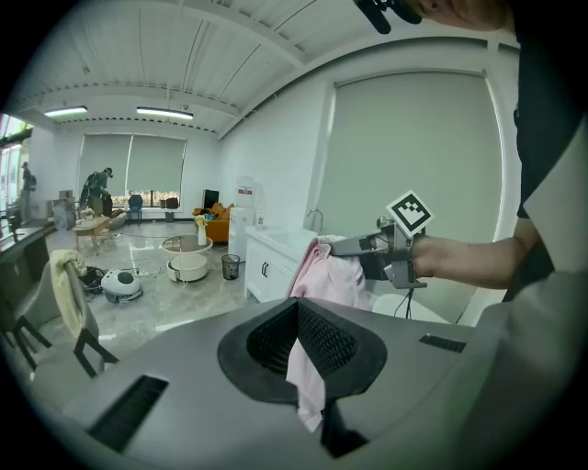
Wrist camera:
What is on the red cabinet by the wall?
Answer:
The cabinet is white, not red; a faucet is on it
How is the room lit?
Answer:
Brightly and fairly evenly
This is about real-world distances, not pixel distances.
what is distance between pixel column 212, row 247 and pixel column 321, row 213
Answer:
2.30 metres.
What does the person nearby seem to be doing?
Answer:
Handling a cloth with a gripper device
